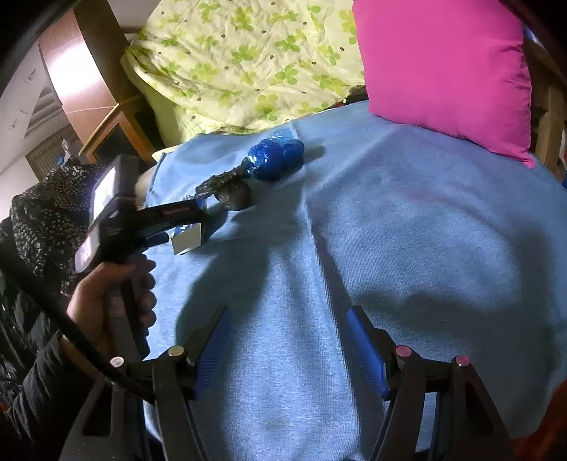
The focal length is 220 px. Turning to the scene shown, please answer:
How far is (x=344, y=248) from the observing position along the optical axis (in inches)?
7.96

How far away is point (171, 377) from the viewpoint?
0.059 meters

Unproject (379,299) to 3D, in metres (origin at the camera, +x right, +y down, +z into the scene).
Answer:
(0.073, 0.039, 0.160)

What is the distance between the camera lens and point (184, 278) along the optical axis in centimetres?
27.9

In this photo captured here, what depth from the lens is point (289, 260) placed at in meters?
0.217

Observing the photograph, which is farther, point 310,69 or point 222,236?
point 310,69

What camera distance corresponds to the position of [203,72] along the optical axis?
2.189 feet

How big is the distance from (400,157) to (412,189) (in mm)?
78

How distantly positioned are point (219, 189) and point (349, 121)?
0.354 m

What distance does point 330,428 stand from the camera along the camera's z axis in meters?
0.110

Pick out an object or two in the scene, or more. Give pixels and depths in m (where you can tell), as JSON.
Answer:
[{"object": "black bag", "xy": [223, 178], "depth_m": 0.308}, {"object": "green floral quilt", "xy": [241, 60]}, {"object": "pink pillow", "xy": [443, 67]}, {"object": "blue bag", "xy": [276, 156], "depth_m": 0.315}]

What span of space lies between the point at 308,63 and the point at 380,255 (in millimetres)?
865

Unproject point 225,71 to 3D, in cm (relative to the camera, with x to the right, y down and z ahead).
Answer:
(-26.4, -76.5, 67.3)

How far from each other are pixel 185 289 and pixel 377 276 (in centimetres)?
23.1

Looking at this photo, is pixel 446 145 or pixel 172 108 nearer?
pixel 446 145

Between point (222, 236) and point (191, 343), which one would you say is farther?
point (222, 236)

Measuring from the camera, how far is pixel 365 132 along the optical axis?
0.349 meters

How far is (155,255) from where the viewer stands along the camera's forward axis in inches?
14.13
